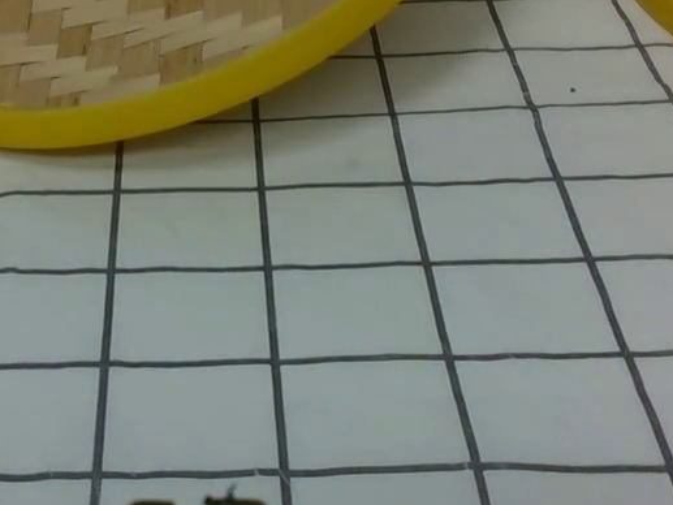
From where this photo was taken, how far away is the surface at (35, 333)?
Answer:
0.319 m
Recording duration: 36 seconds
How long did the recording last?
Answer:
The recording lasted 36 seconds.
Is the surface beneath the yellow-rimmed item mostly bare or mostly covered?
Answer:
Mostly bare
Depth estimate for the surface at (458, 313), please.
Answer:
0.341 m
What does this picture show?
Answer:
A woven tray-like item with a yellow rim rests on a white surface marked with a grid of dark lines, with part of another yellow object in the top right corner.
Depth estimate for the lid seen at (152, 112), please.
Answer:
0.368 m
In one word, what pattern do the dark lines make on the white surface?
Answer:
Grid
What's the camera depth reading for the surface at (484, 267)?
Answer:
0.358 m
